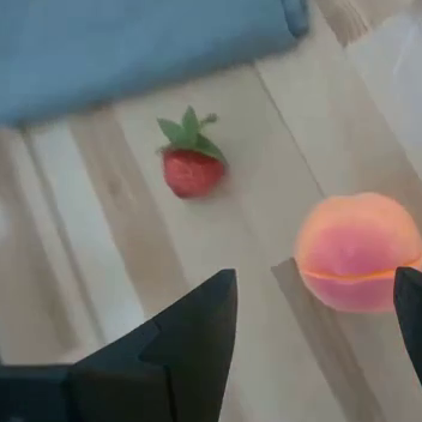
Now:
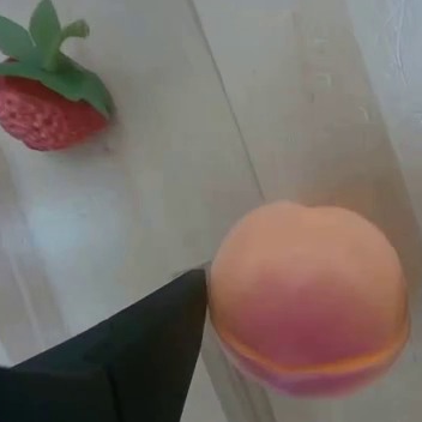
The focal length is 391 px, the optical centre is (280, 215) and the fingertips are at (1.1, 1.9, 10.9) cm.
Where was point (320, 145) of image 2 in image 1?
[360, 163]
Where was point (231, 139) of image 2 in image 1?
[303, 169]
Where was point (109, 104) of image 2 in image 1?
[225, 163]
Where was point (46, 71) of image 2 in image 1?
[192, 145]
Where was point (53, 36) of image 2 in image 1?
[194, 127]
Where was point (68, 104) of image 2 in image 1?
[205, 162]
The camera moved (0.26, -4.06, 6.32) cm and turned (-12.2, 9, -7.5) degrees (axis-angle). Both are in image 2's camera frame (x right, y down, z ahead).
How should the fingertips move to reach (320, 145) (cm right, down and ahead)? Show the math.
Match in image 1: (360, 163)
Lens distortion: small
Corrected for the turn = (360, 163) rotated by (12.2, -9, 7.5) degrees = (312, 84)
Disparity in y = 84 - 145 = -61 px
Pixels from centre = 84 - 215 = -131 px
Depth = (focal length * move down - pixels from centre * move ahead) / disparity = (391 * (-4.06) - (-131) * 6.32) / (-61) = (-1587.46 - (-827.92)) / (-61) = -759.54 / (-61) = 12.5 cm
Right of the camera = (x - centre x) * depth / focal length = (320 - 280) * 12.5 / 391 = 1.3 cm
Down from the camera = (y - centre y) * depth / focal length = (145 - 215) * 12.5 / 391 = -2.2 cm
From the fingertips = (right, down, depth) - fingertips = (1.3, -2.2, 12.5) - (1.1, 1.9, 10.9) = (0.2, -4.1, 1.6) cm
Is that point where the fingertips would close? no
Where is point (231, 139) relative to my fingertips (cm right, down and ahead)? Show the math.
Match in image 1: (303, 169)
Lens distortion: small
Corrected for the turn = (303, 169) rotated by (12.2, -9, 7.5) degrees = (253, 80)
Disparity in y = 80 - 139 = -59 px
Pixels from centre = 80 - 215 = -135 px
Depth = (focal length * move down - pixels from centre * move ahead) / disparity = (391 * (-4.06) - (-135) * 6.32) / (-59) = (-1587.46 - (-853.2)) / (-59) = -734.26 / (-59) = 12.4 cm
Right of the camera = (x - centre x) * depth / focal length = (231 - 280) * 12.4 / 391 = -1.6 cm
Down from the camera = (y - centre y) * depth / focal length = (139 - 215) * 12.4 / 391 = -2.4 cm
From the fingertips = (right, down, depth) - fingertips = (-1.6, -2.4, 12.4) - (1.1, 1.9, 10.9) = (-2.7, -4.3, 1.5) cm
Is that point where the fingertips would close? no
